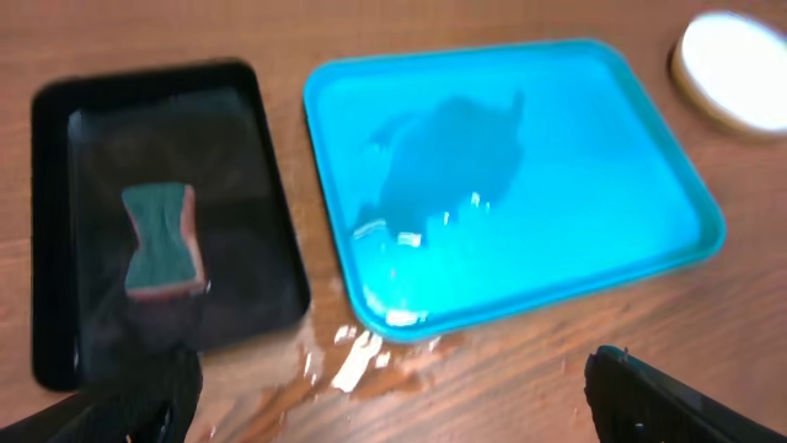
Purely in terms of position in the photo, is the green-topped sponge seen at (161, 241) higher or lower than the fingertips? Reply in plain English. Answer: The green-topped sponge seen at (161, 241) is higher in the photo.
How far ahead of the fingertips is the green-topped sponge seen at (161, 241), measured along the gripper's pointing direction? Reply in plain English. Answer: The axial distance from the jaws to the green-topped sponge seen at (161, 241) is 20.8 centimeters.
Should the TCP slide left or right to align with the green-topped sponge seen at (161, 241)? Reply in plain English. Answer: The green-topped sponge seen at (161, 241) lies to the gripper's left.
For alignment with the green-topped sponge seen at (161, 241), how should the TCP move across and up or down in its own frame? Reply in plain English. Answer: The in-plane displacement from the gripper axis to the green-topped sponge seen at (161, 241) amounts to 18.7 centimeters to the left and 8.2 centimeters down.
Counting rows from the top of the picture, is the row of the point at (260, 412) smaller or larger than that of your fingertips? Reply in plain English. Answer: The row number is larger for the point at (260, 412).
